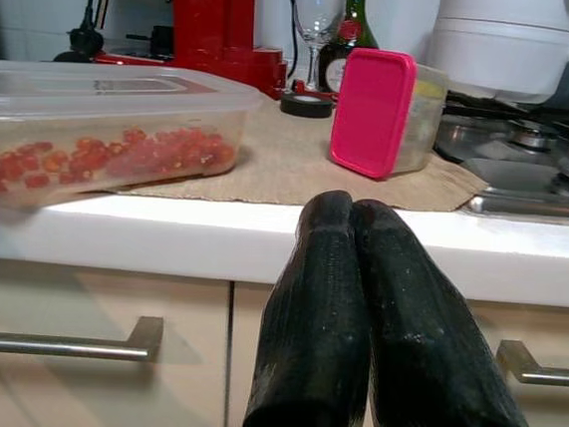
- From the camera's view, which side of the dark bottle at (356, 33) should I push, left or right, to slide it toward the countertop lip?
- Left
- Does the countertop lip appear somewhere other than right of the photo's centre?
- No
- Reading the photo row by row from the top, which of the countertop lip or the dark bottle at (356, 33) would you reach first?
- The dark bottle
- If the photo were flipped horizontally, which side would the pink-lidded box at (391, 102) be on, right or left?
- Left
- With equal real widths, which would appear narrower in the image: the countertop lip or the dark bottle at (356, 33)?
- The dark bottle
